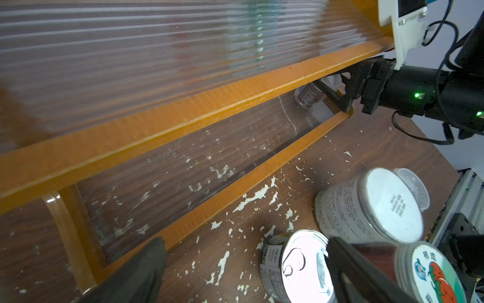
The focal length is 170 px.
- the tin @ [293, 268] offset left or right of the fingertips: 2.0 inches to the right
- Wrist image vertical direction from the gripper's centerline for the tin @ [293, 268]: down
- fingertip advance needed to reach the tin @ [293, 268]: 1.6 inches
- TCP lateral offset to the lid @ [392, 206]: 6.9 inches to the right
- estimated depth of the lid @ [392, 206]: 7.9 inches
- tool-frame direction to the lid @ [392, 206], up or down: down
